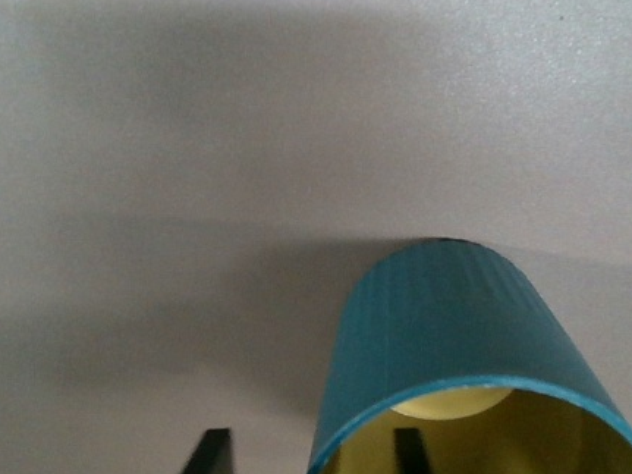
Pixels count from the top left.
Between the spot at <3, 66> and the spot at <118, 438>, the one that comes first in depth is the spot at <3, 66>.
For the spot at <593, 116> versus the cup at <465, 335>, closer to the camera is the cup at <465, 335>.
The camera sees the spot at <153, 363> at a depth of 0.22 m.
